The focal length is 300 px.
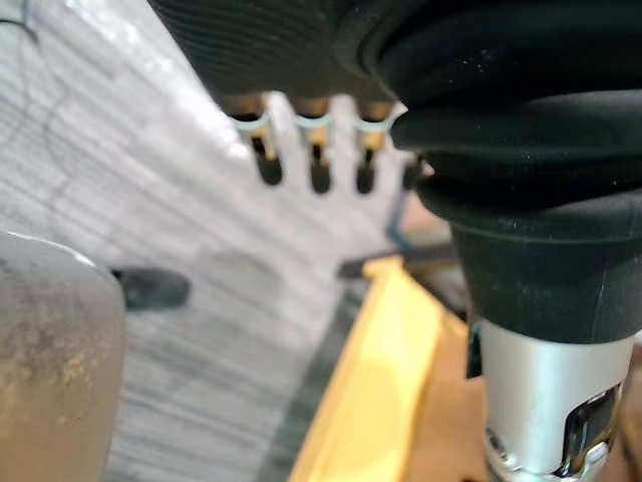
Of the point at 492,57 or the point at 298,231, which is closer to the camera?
the point at 492,57

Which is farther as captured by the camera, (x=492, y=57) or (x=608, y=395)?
(x=608, y=395)

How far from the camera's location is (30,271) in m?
0.142

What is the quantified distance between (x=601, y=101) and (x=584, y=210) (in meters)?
0.024

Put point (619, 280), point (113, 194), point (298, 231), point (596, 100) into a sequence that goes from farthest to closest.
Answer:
point (298, 231) → point (113, 194) → point (619, 280) → point (596, 100)

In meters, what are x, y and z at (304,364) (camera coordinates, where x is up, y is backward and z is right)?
(-0.229, -0.610, -0.052)

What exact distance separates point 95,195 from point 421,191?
0.537m

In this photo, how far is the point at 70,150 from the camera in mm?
456

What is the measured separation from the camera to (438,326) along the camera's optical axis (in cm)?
53.2

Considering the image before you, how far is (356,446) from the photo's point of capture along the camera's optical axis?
409mm

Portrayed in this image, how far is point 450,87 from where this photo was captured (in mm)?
78

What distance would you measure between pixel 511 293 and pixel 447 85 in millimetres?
68

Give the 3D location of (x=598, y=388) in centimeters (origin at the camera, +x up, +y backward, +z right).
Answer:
(-4.9, -10.7, 9.5)

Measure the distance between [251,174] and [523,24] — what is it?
1.934 ft

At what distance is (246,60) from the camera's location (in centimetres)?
10.4

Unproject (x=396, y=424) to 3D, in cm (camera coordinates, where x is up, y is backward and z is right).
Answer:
(-25.8, -45.0, 9.9)

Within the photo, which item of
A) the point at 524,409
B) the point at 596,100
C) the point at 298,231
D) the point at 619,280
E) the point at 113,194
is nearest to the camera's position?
the point at 596,100

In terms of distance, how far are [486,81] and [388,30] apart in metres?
0.028

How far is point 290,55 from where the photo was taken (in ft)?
0.332

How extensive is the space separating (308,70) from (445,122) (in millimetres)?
56

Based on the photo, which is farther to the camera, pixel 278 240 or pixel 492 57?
pixel 278 240

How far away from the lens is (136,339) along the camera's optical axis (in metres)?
0.469

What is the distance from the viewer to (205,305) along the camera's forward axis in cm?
53.0
